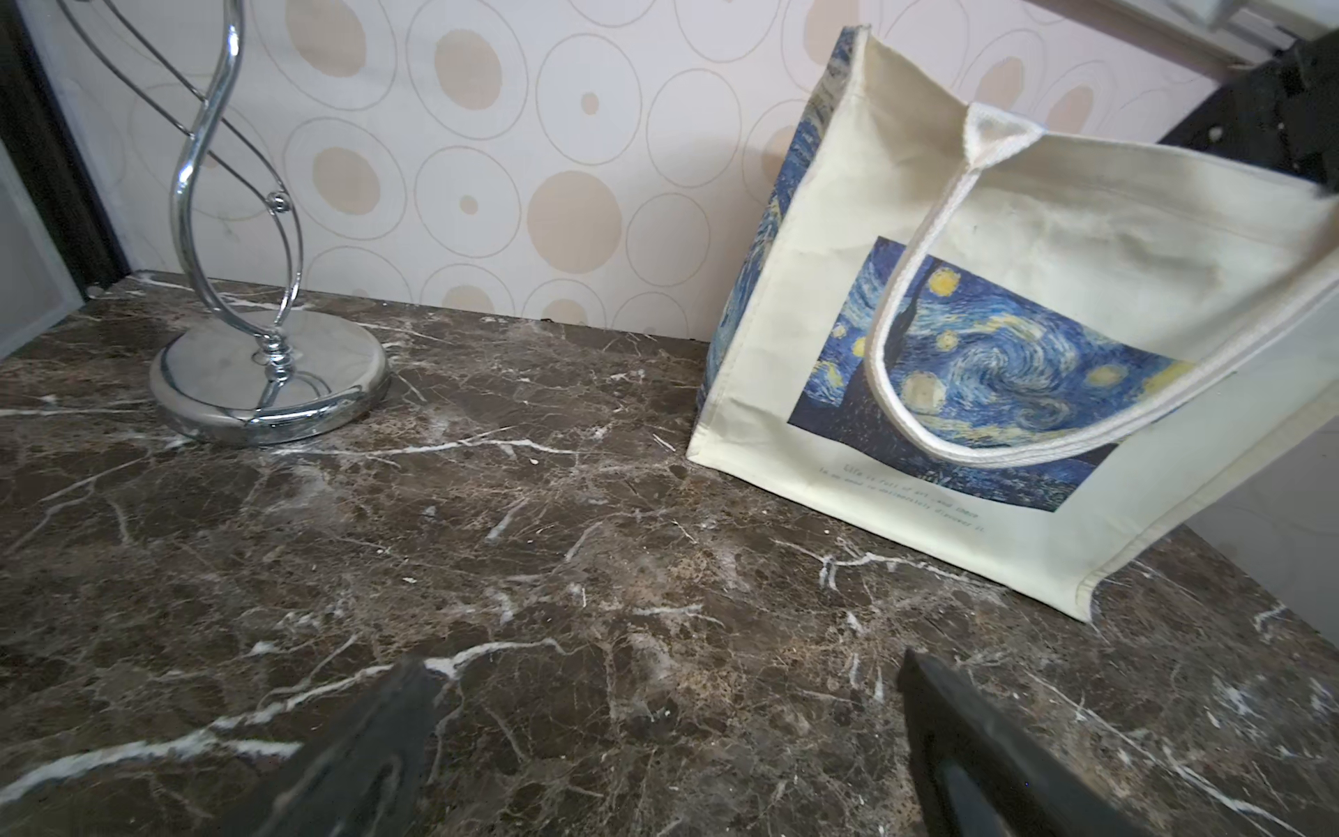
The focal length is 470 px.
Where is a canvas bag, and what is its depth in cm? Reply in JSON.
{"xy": [1104, 333], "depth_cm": 28.1}
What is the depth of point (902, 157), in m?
0.258
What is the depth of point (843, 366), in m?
0.336
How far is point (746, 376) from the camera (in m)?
0.355
